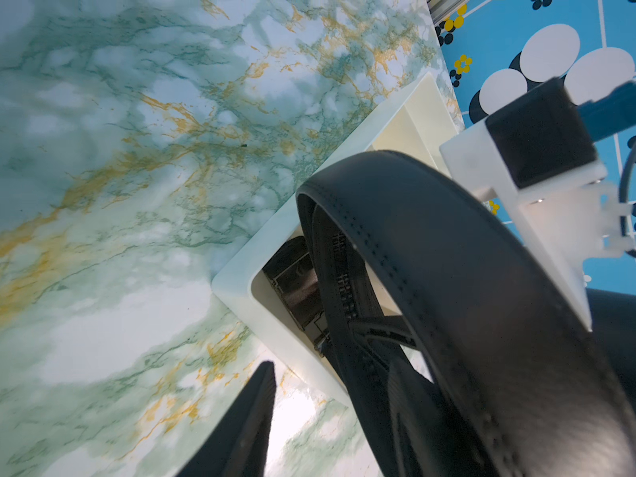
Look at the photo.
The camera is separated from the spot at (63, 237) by 14.9 cm.
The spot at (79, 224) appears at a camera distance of 15.3 cm.
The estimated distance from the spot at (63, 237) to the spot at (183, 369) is 9.7 cm.
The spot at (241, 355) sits 20.0 cm from the camera.
